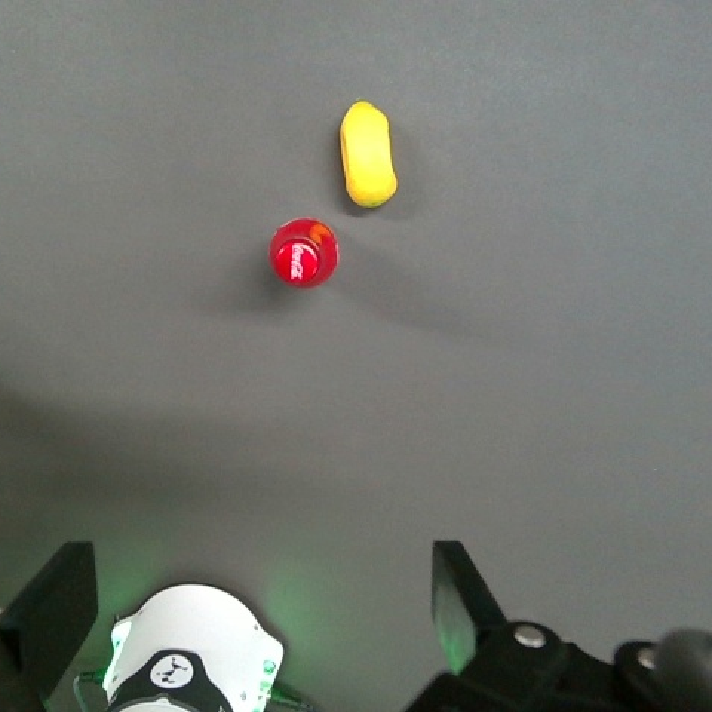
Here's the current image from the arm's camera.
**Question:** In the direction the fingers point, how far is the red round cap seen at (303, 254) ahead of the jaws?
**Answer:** 20.6 cm

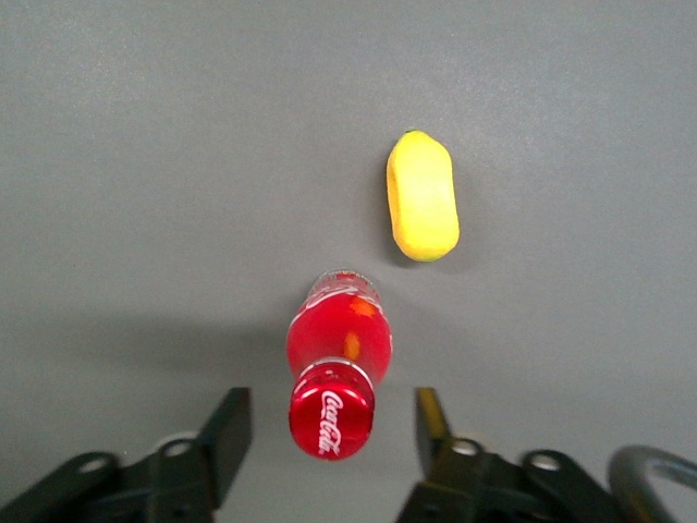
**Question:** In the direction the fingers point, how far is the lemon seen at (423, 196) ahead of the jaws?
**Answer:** 11.0 cm

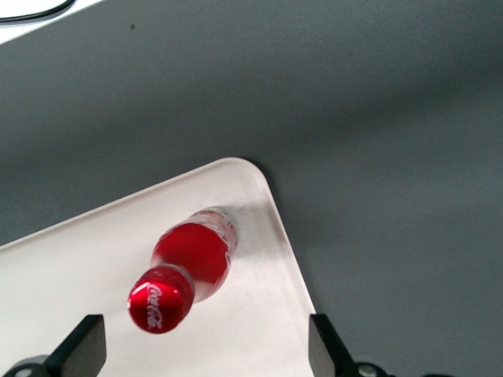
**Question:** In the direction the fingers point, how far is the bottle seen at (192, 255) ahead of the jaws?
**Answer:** 5.3 cm

